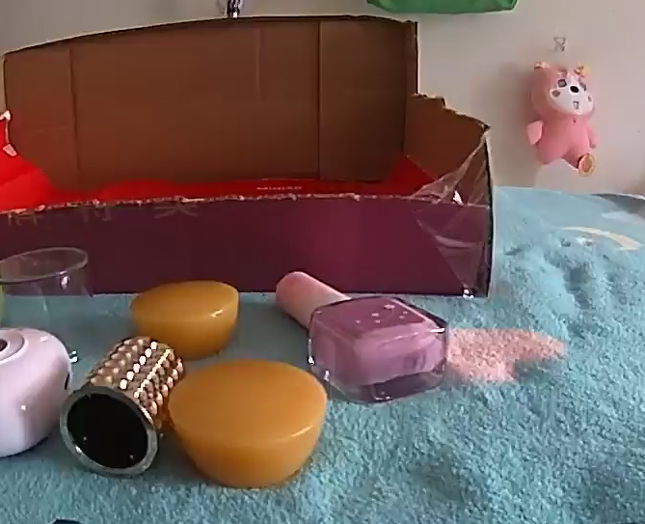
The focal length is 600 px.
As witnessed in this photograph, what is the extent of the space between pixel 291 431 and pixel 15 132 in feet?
1.536

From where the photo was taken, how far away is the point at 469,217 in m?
0.230

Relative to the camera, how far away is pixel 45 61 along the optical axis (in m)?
0.457

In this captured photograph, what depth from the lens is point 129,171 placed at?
19.19 inches

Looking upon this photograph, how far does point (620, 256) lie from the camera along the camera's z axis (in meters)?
0.322

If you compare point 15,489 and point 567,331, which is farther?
point 567,331

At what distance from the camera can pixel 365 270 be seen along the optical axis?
244mm

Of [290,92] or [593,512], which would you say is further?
[290,92]

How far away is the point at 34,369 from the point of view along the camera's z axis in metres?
0.142

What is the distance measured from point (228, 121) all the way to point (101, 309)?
0.911 feet

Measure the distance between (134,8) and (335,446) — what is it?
1.388 metres

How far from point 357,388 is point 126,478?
0.070m

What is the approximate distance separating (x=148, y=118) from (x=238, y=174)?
3.60 inches

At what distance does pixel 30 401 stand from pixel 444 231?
0.164m

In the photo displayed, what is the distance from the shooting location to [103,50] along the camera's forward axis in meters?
0.457

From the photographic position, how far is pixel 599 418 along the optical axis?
0.150 metres

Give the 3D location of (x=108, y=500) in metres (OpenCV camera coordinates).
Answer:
(-0.050, 0.052, 0.120)

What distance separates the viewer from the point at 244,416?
0.421 feet

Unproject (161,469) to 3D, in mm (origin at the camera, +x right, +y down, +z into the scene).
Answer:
(-39, 49, 132)

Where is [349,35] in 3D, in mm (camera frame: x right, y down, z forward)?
(20, -184, 452)

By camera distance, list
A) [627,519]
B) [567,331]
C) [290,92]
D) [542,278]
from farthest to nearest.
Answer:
1. [290,92]
2. [542,278]
3. [567,331]
4. [627,519]

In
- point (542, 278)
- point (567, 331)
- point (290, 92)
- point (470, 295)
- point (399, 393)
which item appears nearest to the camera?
point (399, 393)

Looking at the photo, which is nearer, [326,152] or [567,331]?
[567,331]
